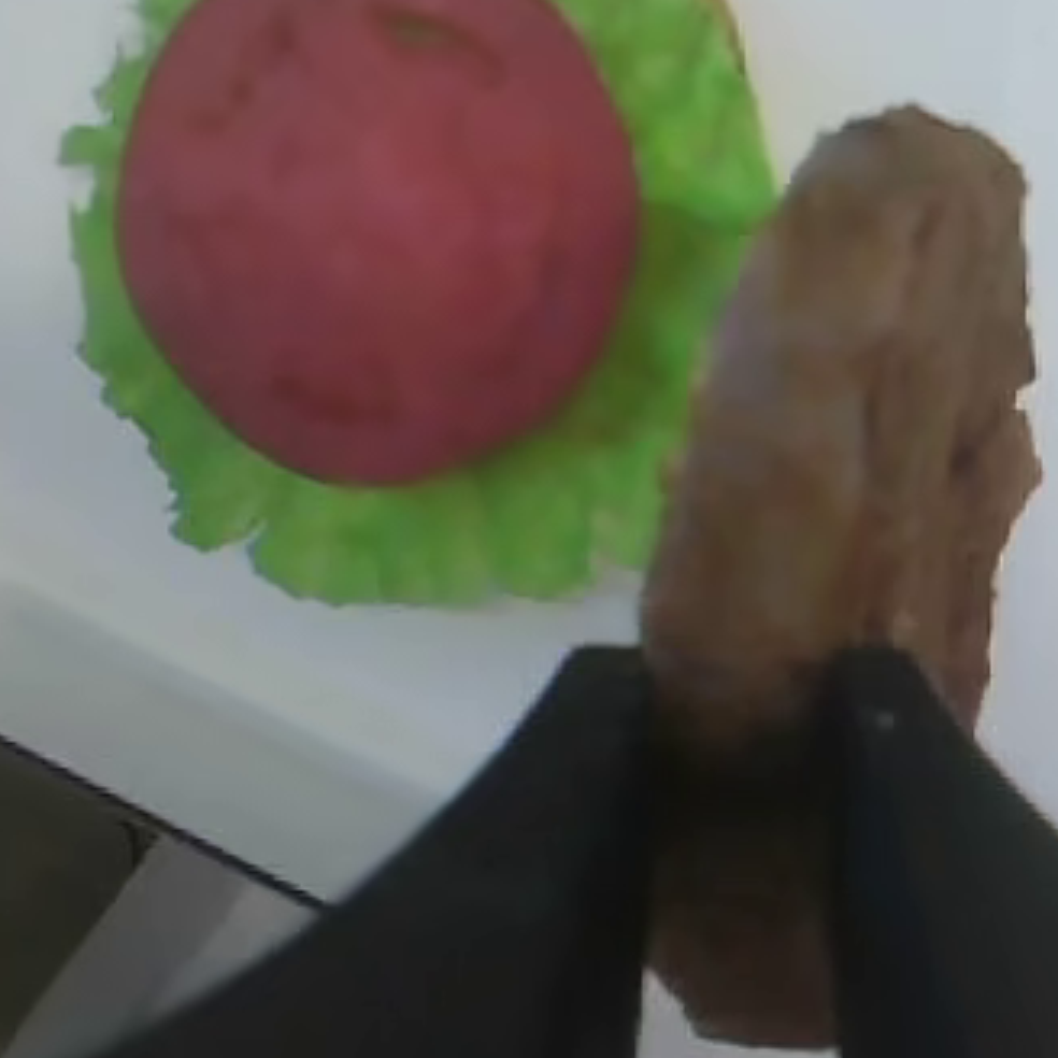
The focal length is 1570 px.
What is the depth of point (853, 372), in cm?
11.6
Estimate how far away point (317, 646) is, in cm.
28.1
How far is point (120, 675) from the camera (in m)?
0.287
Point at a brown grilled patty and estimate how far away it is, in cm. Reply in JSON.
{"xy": [846, 498], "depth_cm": 11.6}
